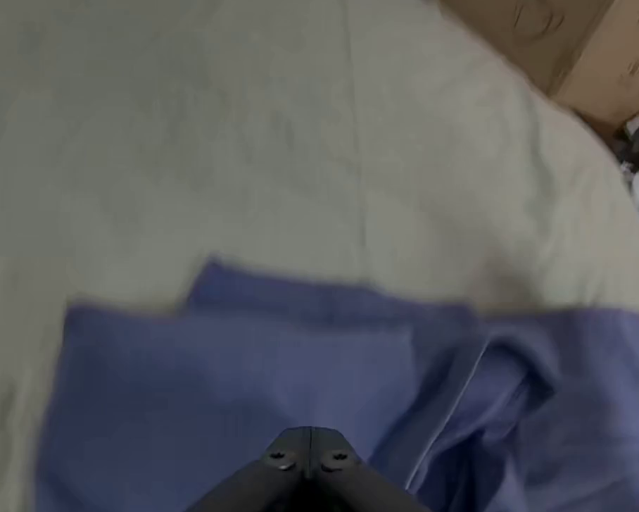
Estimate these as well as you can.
1. What's the depth to the surface at (343, 170)? Roughly is fine.
31 centimetres
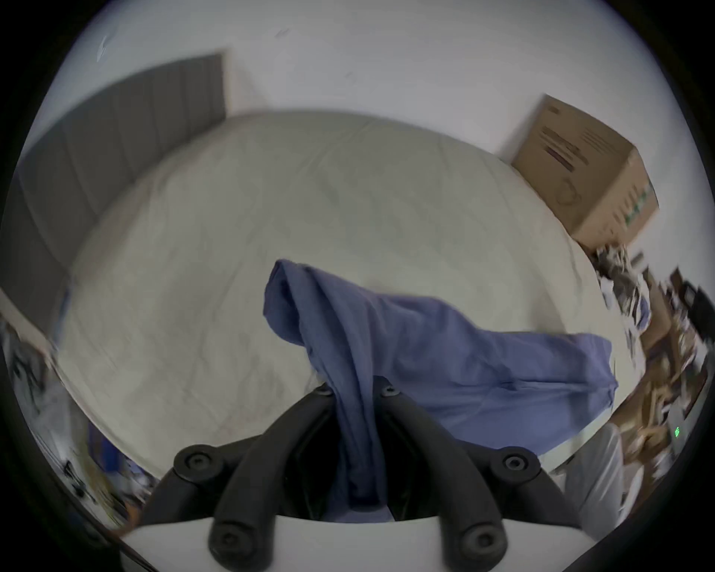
2. What's the depth to the surface at (199, 415)? Roughly is fine.
15 centimetres
